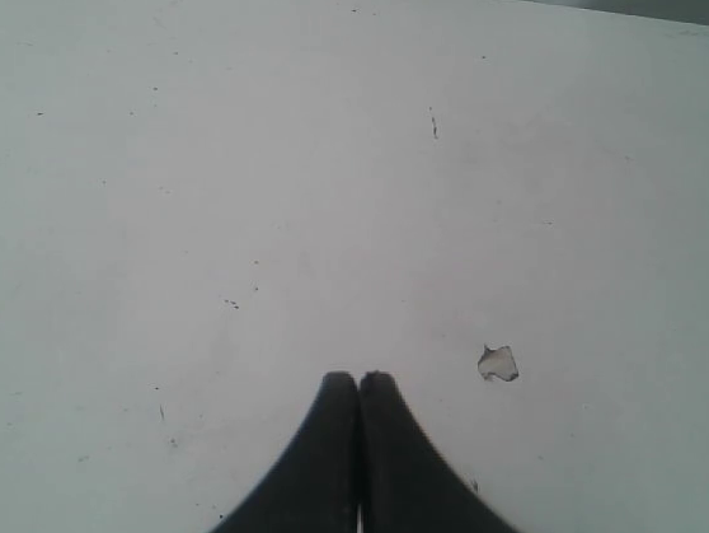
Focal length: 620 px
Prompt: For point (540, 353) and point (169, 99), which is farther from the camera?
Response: point (169, 99)

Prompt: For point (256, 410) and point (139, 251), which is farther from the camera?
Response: point (139, 251)

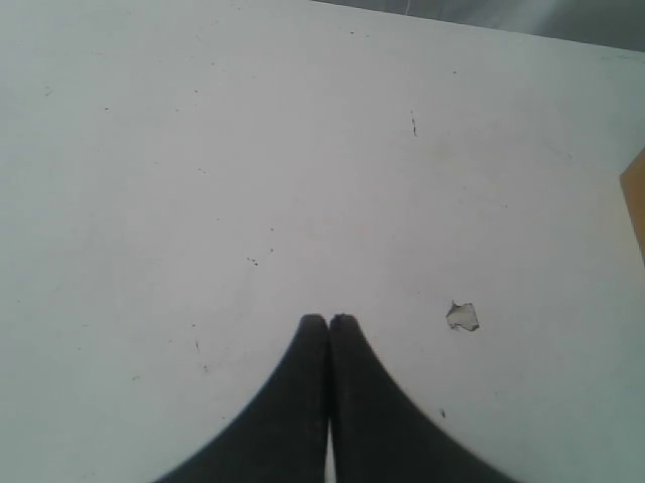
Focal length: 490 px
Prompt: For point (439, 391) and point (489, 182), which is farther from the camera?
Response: point (489, 182)

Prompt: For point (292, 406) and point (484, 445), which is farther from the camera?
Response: point (484, 445)

